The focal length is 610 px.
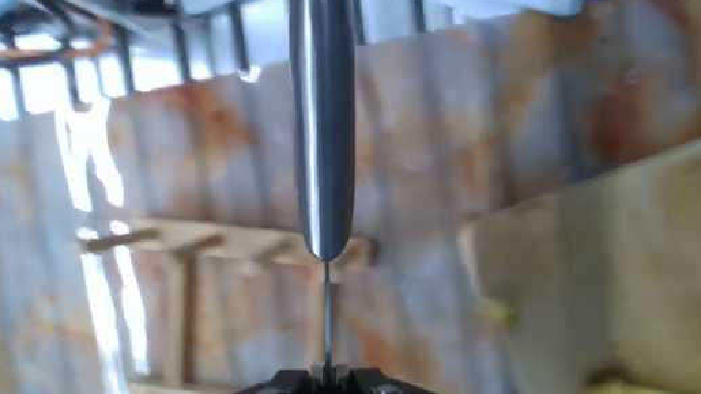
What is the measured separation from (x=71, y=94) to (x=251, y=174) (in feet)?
0.451

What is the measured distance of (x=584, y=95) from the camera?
15.35 inches

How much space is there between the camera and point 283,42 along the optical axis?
40.7 cm

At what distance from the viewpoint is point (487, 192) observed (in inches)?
15.68

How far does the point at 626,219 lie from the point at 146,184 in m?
0.310

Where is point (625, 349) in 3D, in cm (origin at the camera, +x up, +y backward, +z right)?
(-9.3, -37.7, 16.7)

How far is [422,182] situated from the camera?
0.402 m

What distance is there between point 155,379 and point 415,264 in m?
0.198

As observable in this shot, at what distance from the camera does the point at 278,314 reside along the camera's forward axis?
0.415m

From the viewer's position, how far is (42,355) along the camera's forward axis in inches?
17.06

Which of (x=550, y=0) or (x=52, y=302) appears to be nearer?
(x=550, y=0)

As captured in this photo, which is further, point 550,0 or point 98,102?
point 98,102

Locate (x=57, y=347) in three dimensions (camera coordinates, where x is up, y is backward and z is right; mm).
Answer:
(-106, -432, -207)

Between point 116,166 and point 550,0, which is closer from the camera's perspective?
point 550,0

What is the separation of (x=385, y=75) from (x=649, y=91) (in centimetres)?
16.3

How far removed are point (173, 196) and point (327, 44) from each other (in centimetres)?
30.1

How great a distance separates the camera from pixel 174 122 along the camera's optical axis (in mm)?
416

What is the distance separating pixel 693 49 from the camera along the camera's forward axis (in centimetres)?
38.3

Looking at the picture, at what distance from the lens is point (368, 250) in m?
0.394

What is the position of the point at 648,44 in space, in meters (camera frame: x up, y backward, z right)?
(0.094, -0.385, 0.183)

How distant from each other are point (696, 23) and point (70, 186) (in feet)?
1.376
